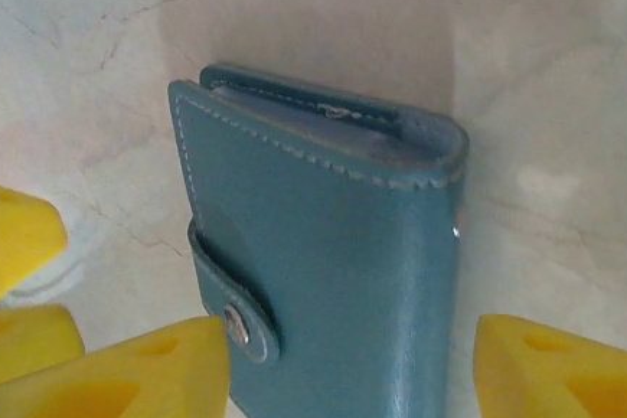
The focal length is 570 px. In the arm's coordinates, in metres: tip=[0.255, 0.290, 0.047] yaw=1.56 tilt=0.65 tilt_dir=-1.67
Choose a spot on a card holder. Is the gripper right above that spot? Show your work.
Card holder: pixel (323, 190)
Where the gripper would land: (385, 309)
Offset right in the picture: about -0.013 m
Offset up in the picture: about 0.020 m
Picture right, in the arm's axes = (cos(yaw), sin(yaw)) = (cos(1.56), sin(1.56)) = (0.011, 1.000)
Picture up, in the arm's axes = (-sin(yaw), cos(yaw)) = (-1.000, 0.011)
Move = offset right * picture right + offset up * picture up = -0.013 * (0.011, 1.000) + 0.020 * (-1.000, 0.011) = (-0.020, -0.013) m
Target = tip + move = (0.255, 0.290) + (-0.020, -0.013) = (0.235, 0.277) m
Distance to move = sqrt((-0.020)^2 + (-0.013)^2) = 0.024 m
Lined up (within 0.02 m)? 0.024 >= 0.02, so no
